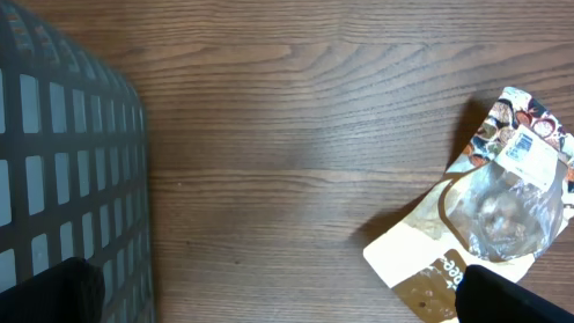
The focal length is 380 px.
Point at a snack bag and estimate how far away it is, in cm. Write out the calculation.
Position in the image: (524, 177)
Edges: (414, 312), (568, 134)
Span in pixels = √((568 − 414)² + (312 − 134)²) = 235 px
Physical span ≈ 19.1 cm
Distance = focal length × physical span ÷ span in pixels = 380 × 19.1 ÷ 235 = 30.9 cm
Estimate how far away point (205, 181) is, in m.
0.380
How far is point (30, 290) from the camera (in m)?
0.073
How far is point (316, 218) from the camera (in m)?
0.377
